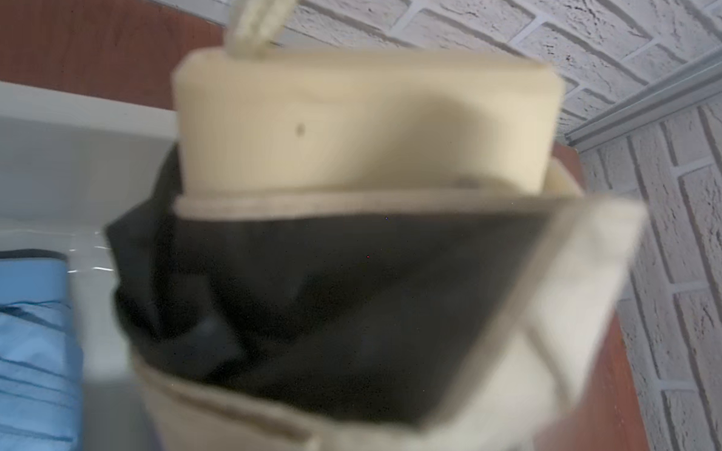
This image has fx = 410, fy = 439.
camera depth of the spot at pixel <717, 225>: 54.7 centimetres
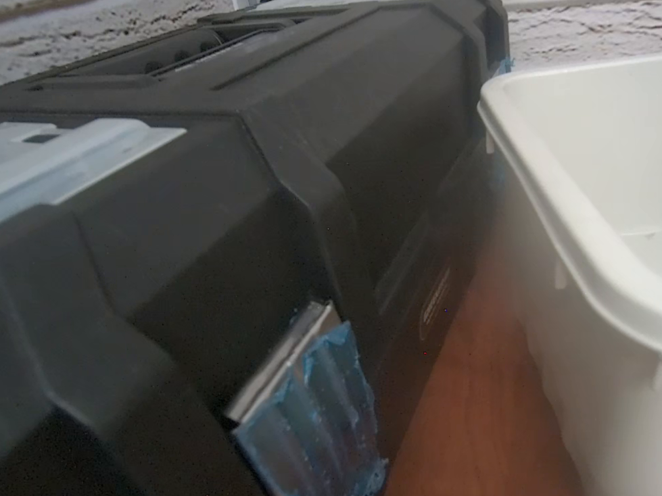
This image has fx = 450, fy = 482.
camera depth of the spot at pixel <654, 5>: 33.7 centimetres
